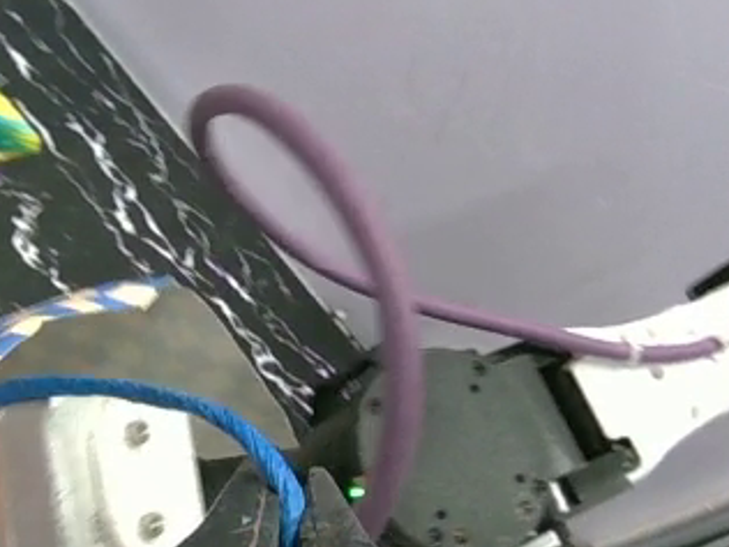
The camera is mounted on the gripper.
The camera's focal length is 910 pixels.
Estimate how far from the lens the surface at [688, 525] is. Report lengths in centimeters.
Its depth is about 85.0 cm.
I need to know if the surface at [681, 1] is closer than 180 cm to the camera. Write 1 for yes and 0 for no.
1
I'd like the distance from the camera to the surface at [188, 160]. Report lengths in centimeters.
Around 85.0 cm.
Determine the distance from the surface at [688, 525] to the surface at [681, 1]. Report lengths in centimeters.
That's roughly 46.4 cm.
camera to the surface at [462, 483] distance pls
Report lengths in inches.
8.9 in, roughly.
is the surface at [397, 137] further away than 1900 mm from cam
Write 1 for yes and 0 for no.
0
